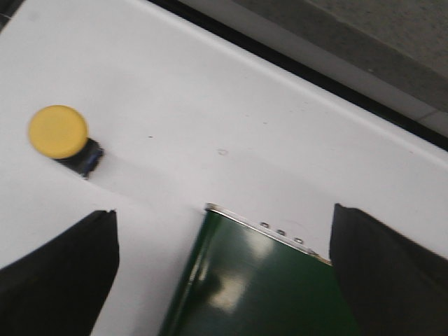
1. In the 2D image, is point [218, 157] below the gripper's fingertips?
no
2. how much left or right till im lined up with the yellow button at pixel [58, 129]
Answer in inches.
left: 4.4 inches
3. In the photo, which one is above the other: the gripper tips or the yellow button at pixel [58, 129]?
the yellow button at pixel [58, 129]
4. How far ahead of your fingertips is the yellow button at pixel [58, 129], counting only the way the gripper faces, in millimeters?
about 134 millimeters
